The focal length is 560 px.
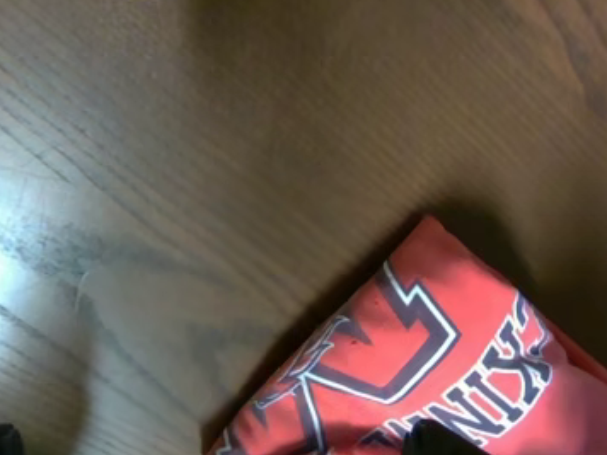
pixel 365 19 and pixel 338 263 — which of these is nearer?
pixel 365 19

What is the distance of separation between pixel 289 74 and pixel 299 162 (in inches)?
1.68

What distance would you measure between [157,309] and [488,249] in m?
0.186

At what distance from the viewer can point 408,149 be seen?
29.4 cm

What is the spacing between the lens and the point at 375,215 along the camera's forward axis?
0.987ft

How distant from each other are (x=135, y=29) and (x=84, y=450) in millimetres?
227

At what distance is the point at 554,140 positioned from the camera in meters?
0.318

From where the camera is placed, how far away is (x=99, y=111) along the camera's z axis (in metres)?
0.242

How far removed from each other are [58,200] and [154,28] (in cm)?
9.0

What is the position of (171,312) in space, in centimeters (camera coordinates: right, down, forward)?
(-7.0, 4.5, 28.4)

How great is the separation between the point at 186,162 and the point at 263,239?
57mm

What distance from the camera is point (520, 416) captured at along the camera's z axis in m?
0.293

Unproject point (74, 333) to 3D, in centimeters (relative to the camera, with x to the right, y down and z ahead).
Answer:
(-11.9, 5.5, 27.1)

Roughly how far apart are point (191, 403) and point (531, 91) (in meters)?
0.244

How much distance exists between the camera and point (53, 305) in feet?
0.863

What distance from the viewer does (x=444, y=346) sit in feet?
0.899

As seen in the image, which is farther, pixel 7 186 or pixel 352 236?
pixel 352 236

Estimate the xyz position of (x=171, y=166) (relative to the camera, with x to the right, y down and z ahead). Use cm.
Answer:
(-6.3, -2.9, 26.0)

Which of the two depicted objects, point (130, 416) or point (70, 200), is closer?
point (70, 200)

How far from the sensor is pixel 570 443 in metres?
0.309

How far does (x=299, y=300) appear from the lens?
304mm
